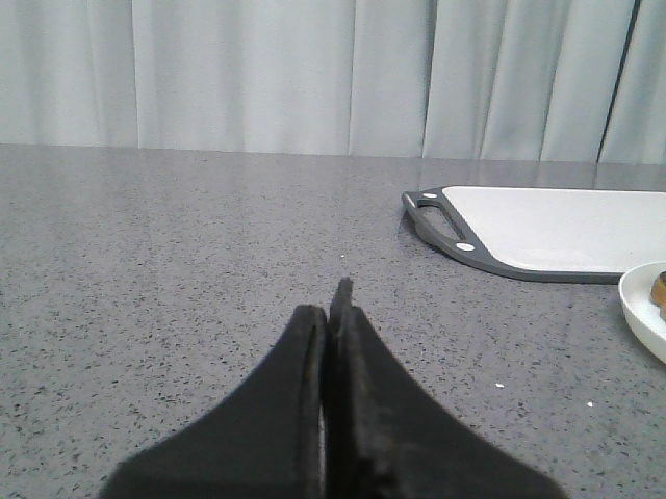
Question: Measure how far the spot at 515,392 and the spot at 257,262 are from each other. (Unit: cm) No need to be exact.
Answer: 21

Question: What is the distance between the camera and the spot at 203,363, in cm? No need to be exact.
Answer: 28

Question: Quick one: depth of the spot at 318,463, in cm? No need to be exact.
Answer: 7

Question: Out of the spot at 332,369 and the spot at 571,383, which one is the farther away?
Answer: spot at 571,383

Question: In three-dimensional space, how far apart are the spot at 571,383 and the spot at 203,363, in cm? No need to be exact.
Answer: 20

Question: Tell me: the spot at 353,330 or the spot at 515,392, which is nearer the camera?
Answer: spot at 353,330

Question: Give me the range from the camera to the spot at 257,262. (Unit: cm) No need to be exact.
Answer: 40

